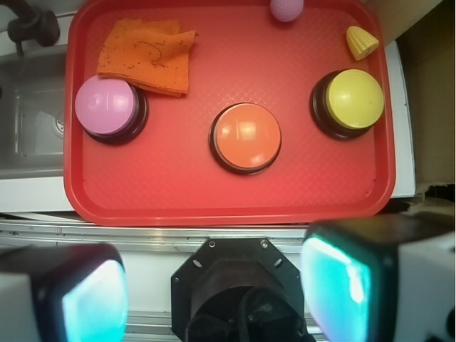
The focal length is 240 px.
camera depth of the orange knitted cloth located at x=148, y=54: 27.2cm
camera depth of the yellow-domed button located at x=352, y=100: 26.6cm
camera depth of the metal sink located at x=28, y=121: 34.1cm
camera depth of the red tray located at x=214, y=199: 29.3cm
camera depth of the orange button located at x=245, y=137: 26.8cm
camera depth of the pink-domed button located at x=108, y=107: 26.1cm
